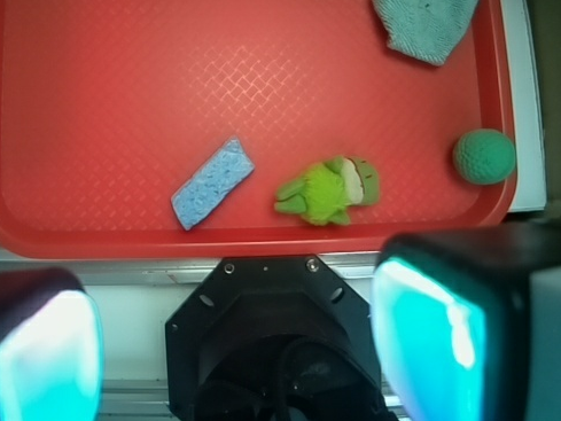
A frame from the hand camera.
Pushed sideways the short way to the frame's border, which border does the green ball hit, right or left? Right
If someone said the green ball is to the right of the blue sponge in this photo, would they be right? Yes
